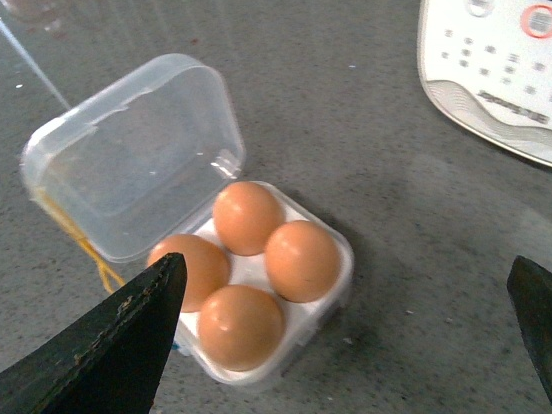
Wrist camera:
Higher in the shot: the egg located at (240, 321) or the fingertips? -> the fingertips
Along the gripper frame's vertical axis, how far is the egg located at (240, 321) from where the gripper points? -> down 0.080 m
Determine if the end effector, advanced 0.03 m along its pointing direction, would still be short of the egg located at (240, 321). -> yep
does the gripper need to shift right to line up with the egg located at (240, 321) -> nope
